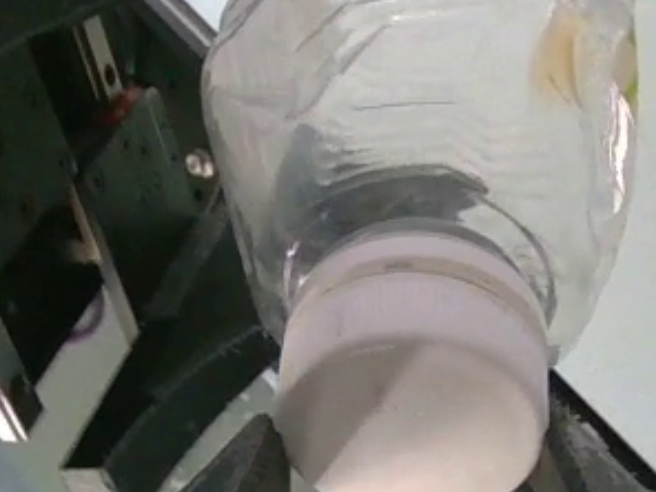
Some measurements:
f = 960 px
> Does point [391, 129] sit beyond the 10 centimeters mark from the camera? Answer yes or no.
Yes.
> Point [539, 236] is how far from the camera?
Point [539, 236] sits about 15.9 centimeters away.
> How far is point [142, 63] from point [548, 462]?
My estimate is 40.1 centimeters.
> Depth to point [506, 47], please.
Around 16.3 centimeters.
> Depth estimate for point [18, 400], please.
About 20.2 centimeters from the camera.
